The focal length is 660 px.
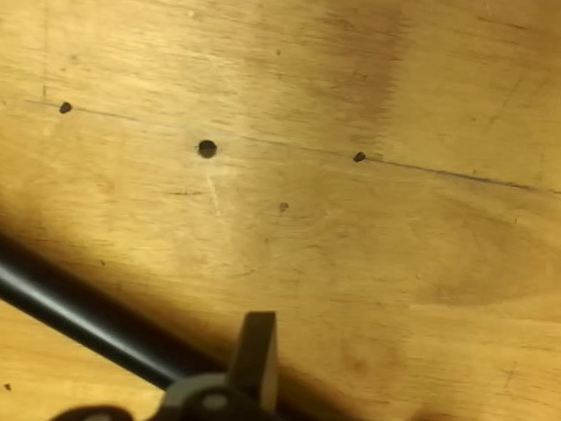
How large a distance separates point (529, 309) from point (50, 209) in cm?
26.6

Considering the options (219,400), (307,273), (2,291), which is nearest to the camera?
(219,400)

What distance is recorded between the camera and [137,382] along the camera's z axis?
14.86 inches

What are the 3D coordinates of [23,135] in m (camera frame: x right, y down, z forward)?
(-0.125, -0.036, 0.338)

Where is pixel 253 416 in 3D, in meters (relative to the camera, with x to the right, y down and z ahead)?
(-0.005, 0.035, 0.109)

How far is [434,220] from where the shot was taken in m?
0.351

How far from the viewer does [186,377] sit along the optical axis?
328 millimetres

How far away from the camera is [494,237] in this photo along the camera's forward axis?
35.3cm

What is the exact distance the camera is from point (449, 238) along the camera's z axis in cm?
35.3

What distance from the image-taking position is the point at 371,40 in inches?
12.75

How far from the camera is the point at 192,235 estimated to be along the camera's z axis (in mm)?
353

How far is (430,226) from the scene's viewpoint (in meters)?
0.351

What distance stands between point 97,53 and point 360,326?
0.197 meters

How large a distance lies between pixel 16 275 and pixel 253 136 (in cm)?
12.9

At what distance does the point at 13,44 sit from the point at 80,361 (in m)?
0.169

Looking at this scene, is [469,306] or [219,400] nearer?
[219,400]

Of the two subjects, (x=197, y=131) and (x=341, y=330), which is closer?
(x=197, y=131)

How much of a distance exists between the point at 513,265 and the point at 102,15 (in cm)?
24.7

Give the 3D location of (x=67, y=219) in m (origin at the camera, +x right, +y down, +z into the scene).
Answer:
(-0.109, 0.005, 0.350)

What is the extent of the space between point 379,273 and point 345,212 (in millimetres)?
40

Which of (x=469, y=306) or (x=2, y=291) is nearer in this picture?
(x=2, y=291)

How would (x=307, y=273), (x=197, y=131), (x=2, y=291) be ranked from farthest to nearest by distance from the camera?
(x=307, y=273), (x=197, y=131), (x=2, y=291)

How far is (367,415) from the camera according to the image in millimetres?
386
